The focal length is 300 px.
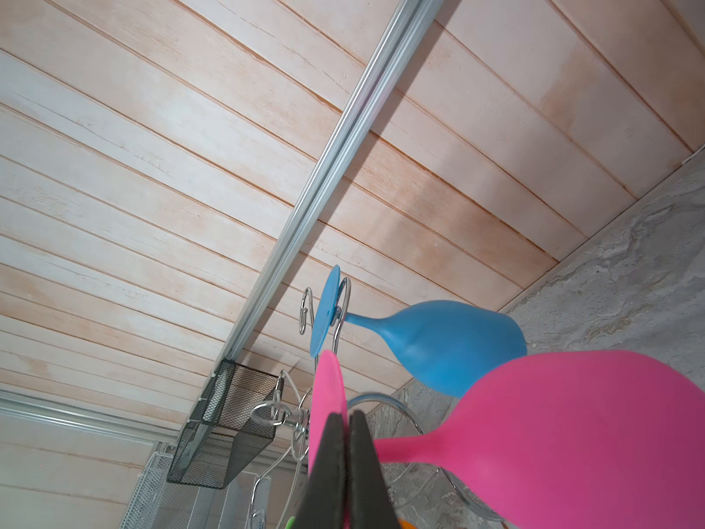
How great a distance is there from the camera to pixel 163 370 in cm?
67.1

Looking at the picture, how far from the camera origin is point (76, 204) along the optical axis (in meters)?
0.43

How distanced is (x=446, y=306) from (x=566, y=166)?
0.28 m

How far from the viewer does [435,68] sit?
1.066 feet

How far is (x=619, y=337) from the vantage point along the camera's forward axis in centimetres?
36.0

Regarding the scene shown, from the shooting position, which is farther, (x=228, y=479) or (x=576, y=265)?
(x=228, y=479)

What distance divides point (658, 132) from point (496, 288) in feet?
0.89

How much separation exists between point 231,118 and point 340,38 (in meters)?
0.15

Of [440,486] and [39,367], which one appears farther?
[39,367]

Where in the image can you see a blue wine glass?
(445, 343)

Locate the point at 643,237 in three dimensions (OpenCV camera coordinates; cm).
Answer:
(35.9, -3.2, 37.6)

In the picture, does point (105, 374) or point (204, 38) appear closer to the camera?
point (204, 38)

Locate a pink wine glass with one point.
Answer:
[583,435]

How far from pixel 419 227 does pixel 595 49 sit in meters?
0.26

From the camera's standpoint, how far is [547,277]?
47.1 centimetres

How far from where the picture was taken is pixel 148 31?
30.1cm

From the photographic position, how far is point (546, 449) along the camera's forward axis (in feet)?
0.39

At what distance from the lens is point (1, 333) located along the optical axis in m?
0.58

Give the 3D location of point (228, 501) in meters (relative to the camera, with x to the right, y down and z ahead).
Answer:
(-0.306, 0.547, 0.732)
